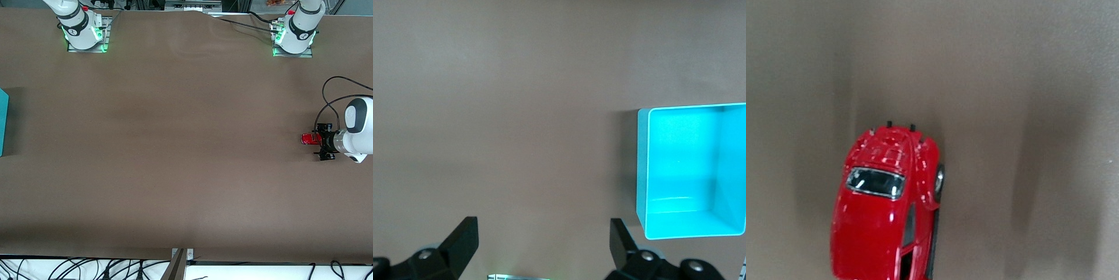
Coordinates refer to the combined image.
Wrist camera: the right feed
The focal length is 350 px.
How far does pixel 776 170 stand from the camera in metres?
0.19

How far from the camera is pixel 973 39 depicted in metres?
0.15

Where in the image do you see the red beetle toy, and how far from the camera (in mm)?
[882, 235], 134 mm

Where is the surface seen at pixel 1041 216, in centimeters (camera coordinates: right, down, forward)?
(4.8, 3.4, 15.4)

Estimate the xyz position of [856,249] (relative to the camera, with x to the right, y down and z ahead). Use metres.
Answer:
(-0.030, 0.044, 0.137)

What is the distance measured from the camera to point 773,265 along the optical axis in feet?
0.67

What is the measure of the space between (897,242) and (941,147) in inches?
1.93

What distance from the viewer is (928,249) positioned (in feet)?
0.53

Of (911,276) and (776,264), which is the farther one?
(776,264)

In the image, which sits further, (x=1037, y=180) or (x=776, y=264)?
(x=776, y=264)

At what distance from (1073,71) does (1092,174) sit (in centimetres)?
4.3

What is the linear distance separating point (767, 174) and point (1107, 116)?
0.17m

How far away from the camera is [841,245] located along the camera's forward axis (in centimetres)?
14.0

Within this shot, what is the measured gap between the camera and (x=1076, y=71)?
140 millimetres

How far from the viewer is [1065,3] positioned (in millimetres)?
137

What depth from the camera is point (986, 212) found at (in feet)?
0.53

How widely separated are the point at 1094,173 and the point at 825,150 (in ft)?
0.42
